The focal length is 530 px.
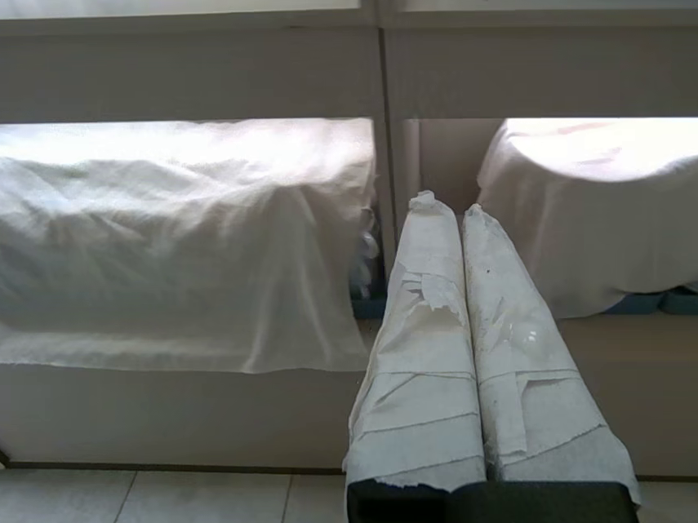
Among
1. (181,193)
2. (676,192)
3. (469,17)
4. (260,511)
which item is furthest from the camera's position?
(260,511)

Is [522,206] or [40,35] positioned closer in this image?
[40,35]

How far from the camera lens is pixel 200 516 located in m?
1.074

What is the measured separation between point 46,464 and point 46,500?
7.1cm

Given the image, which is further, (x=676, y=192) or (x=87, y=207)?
(x=87, y=207)

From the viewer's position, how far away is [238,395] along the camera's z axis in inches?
35.73

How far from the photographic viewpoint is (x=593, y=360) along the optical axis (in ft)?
2.464

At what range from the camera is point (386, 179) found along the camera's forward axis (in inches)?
22.93

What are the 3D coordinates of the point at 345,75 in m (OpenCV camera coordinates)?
(-0.002, -0.175, 0.504)

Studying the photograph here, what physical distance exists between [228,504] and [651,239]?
91.8 cm

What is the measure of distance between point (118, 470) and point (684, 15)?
1.239 m

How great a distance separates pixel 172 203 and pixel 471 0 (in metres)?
0.541

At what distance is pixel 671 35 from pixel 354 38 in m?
0.277

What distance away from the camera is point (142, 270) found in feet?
2.772

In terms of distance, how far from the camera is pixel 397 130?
0.541m

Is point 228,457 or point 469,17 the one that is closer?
point 469,17

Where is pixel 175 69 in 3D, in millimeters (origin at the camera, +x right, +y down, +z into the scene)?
(-162, -181, 522)

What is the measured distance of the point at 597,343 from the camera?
765 millimetres

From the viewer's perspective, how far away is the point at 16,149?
3.021 feet

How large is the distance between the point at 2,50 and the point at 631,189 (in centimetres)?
71.0

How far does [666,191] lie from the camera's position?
659 millimetres

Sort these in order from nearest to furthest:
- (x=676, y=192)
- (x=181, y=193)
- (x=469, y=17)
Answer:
(x=469, y=17)
(x=676, y=192)
(x=181, y=193)

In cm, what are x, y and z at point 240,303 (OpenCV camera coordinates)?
(-16.0, 6.2, 82.4)
